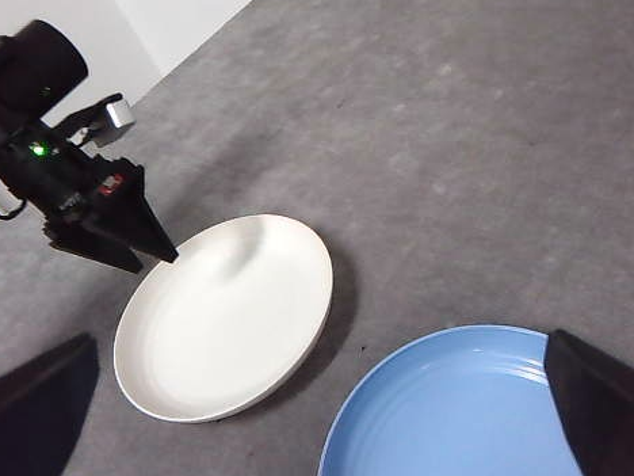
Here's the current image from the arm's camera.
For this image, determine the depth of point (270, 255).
Estimated at 558 millimetres.
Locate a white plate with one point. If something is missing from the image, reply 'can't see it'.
(226, 318)
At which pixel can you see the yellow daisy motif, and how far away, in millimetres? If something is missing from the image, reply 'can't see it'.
can't see it
